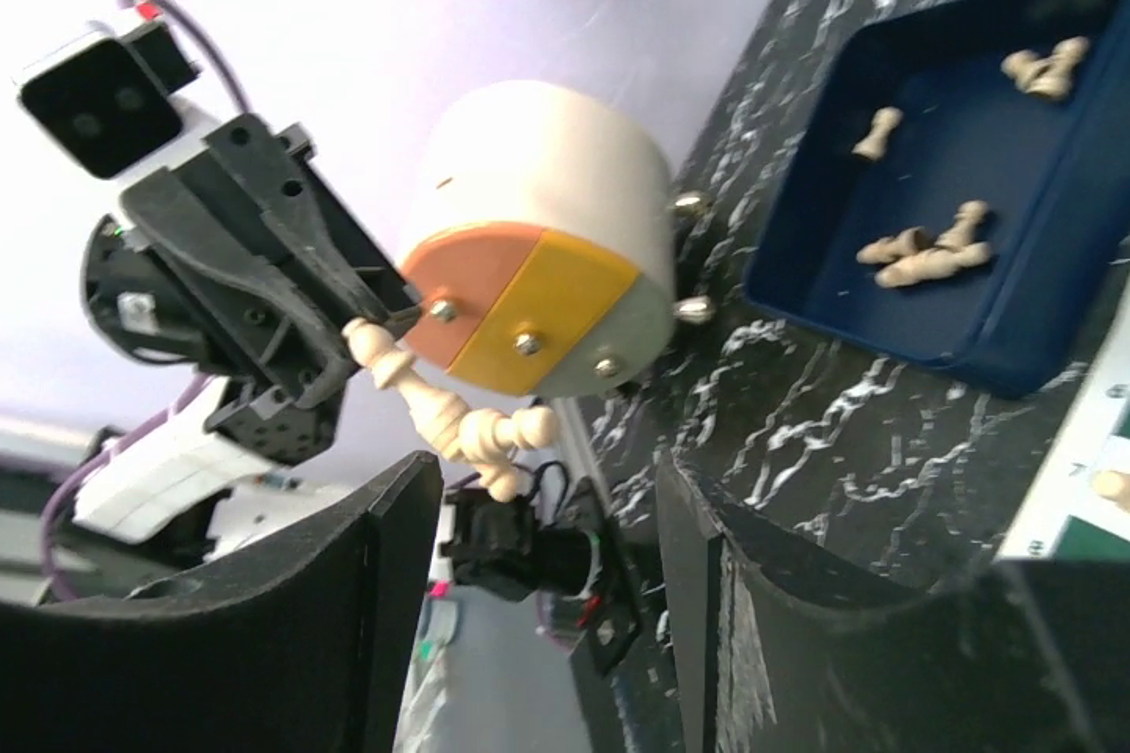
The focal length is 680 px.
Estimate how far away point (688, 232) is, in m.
0.664
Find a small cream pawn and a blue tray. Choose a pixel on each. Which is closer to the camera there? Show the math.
Small cream pawn: at (871, 145), depth ~ 43.9 cm
Blue tray: at (1057, 163), depth ~ 27.8 cm
Comparison: 27.8 < 43.9
Closer: blue tray
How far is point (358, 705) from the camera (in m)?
0.094
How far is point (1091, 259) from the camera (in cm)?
29.2
